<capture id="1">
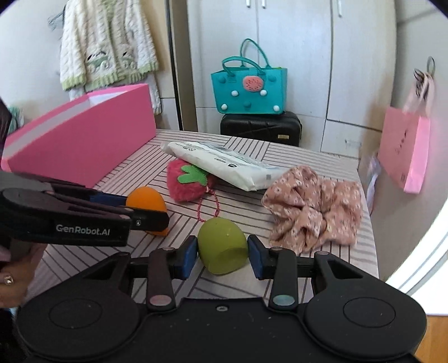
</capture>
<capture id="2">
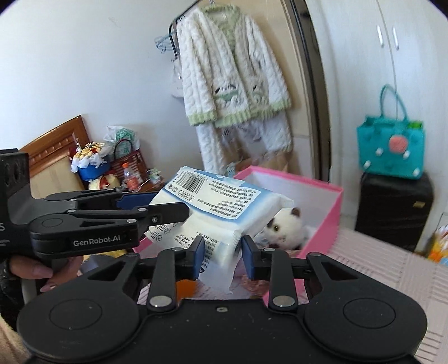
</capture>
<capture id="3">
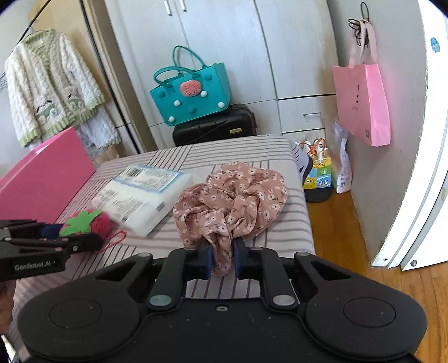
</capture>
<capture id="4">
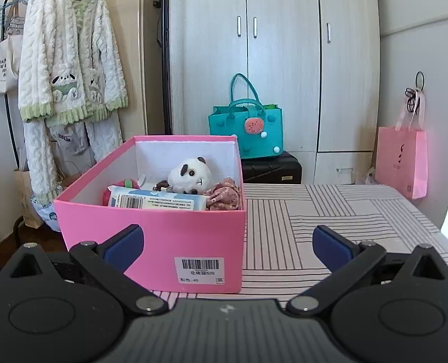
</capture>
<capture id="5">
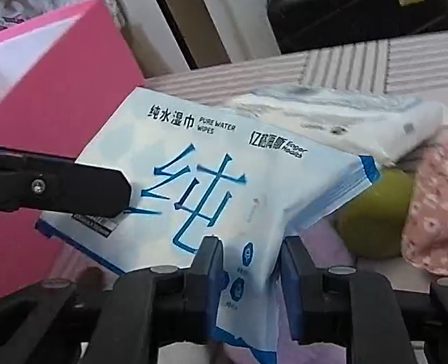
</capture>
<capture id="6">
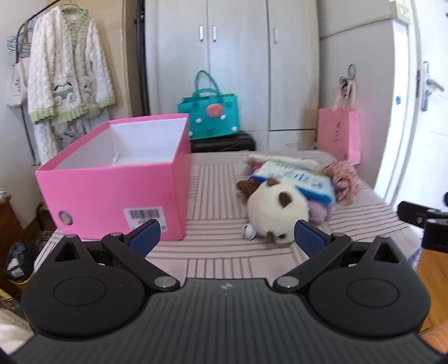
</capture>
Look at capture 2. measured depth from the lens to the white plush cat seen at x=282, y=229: 29.6 cm
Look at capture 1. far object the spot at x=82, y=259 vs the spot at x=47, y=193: The spot at x=82, y=259
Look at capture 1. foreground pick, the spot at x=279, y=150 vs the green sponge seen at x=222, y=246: The green sponge seen at x=222, y=246
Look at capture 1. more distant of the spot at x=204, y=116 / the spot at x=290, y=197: The spot at x=204, y=116
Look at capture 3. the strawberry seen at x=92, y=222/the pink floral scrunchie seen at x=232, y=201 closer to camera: The pink floral scrunchie
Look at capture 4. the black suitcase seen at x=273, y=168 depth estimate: 101.6 cm
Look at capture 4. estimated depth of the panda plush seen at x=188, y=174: 39.6 cm
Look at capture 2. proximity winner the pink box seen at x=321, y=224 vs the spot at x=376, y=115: The pink box seen at x=321, y=224
